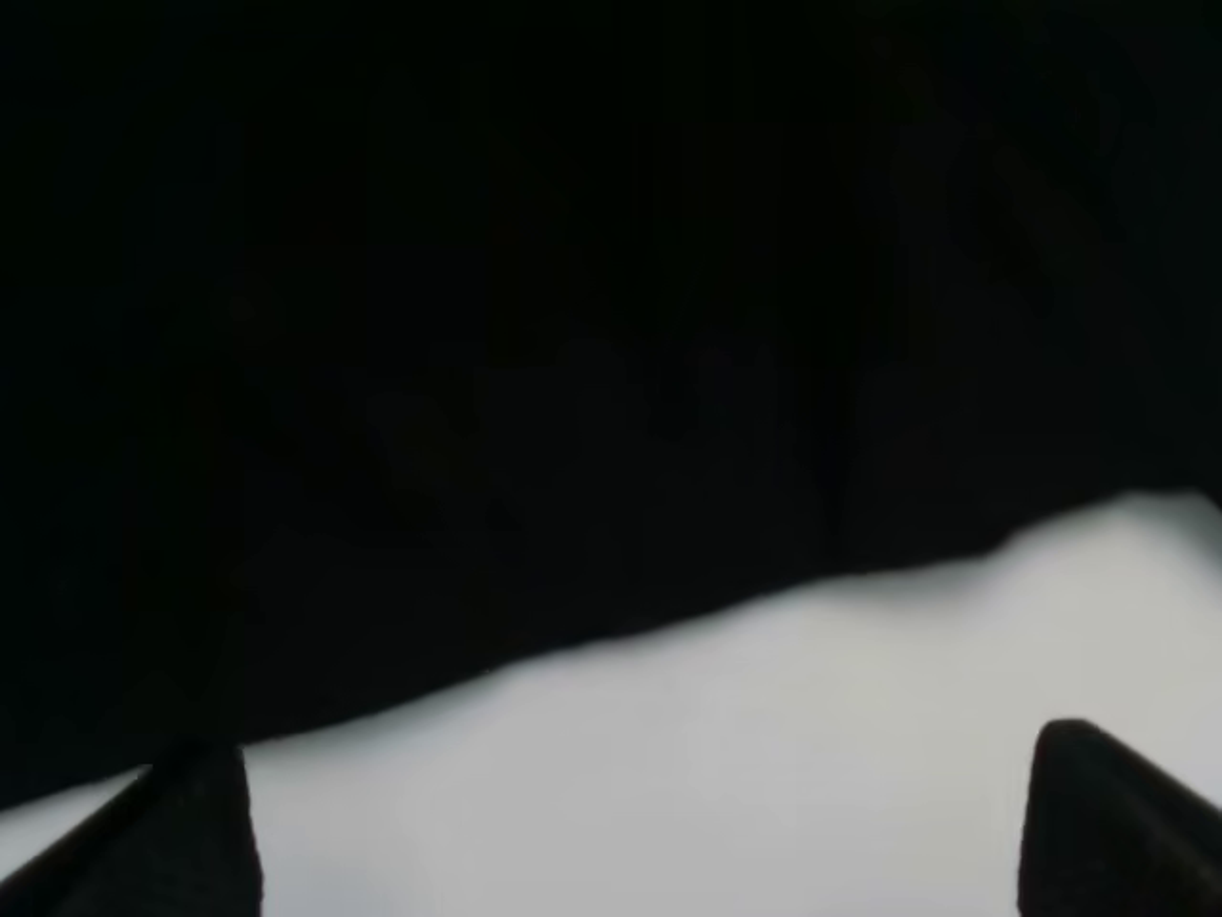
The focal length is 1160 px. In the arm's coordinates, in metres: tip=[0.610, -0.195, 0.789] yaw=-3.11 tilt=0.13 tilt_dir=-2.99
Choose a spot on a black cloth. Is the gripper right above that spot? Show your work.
Black cloth: pixel (451, 342)
Where the gripper would land: (565, 506)
Gap right in the picture ≈ -0.016 m
Gap up in the picture ≈ 0.027 m
Picture right, in the arm's axes = (cos(yaw), sin(yaw)) = (cos(-3.11), sin(-3.11)) = (-1.000, -0.032)
Picture up, in the arm's axes = (-sin(yaw), cos(yaw)) = (0.032, -1.000)
Move = gap right · picture right + gap up · picture up = -0.016 · (-1.000, -0.032) + 0.027 · (0.032, -1.000) = (0.017, -0.026) m
Goal = tip + move = (0.610, -0.195) + (0.017, -0.026) = (0.627, -0.221) m
Length of the move = √(0.017² + (-0.026)²) = 0.031 m
Lined up (within 0.02 m)? 0.031 ≥ 0.02, so no
